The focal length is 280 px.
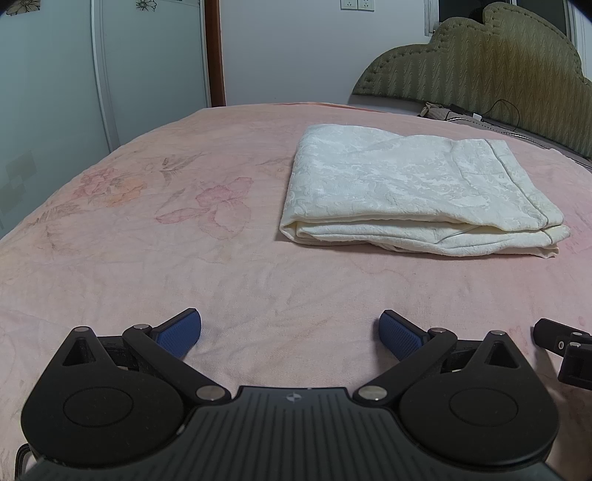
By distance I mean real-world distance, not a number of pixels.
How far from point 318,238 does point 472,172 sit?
0.710 feet

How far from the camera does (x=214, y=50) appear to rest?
1227mm

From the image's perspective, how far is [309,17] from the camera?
1082 millimetres

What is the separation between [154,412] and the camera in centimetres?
4.8

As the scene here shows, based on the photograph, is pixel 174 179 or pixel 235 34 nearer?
pixel 174 179

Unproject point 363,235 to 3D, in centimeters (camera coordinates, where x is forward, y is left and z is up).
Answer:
(18.6, -4.8, 0.8)

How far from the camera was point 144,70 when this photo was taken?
32.31 inches

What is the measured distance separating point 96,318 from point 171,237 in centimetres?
9.1

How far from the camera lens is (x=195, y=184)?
0.280 m

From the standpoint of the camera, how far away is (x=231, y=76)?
1359 millimetres

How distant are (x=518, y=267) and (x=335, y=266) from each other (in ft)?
0.536

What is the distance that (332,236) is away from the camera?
0.190 metres

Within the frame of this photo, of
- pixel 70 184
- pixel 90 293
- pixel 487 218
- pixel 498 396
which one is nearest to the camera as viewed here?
pixel 498 396

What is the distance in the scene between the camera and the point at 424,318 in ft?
0.483

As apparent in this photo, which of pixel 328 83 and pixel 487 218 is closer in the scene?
pixel 487 218

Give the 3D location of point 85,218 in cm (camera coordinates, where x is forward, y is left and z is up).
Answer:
(22.7, 22.0, 3.0)

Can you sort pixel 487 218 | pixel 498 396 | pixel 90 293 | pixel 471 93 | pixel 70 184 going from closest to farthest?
pixel 498 396
pixel 90 293
pixel 487 218
pixel 70 184
pixel 471 93

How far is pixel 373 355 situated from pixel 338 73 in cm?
150.4

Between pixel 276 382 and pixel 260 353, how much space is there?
0.060ft

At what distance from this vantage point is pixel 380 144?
0.303m

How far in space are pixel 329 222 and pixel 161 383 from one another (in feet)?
0.499

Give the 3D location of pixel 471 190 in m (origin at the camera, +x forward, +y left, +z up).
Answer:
(0.222, -0.171, 0.054)

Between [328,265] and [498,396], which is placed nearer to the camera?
[498,396]
